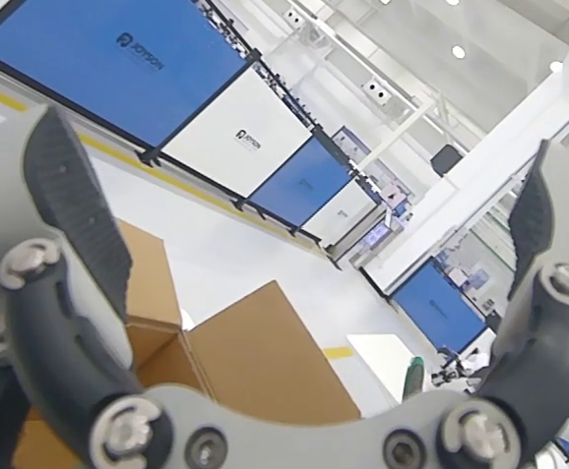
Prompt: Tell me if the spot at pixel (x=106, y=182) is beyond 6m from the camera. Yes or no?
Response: no

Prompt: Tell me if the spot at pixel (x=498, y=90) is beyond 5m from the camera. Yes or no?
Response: yes

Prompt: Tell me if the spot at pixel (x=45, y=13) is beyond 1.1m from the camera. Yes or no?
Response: yes

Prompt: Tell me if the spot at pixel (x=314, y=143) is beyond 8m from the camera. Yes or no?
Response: no

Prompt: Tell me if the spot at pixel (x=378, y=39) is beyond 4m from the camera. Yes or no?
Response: yes

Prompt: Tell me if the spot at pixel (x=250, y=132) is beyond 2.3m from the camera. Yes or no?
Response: yes

